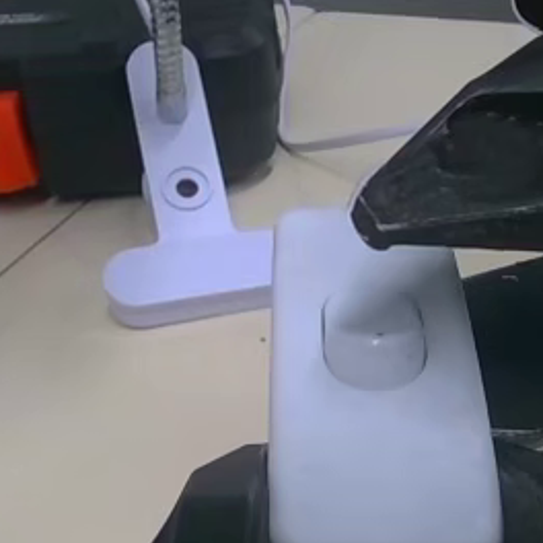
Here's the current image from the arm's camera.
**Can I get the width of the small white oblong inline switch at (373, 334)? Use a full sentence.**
The real width of the small white oblong inline switch at (373, 334) is roughly 0.011 meters.

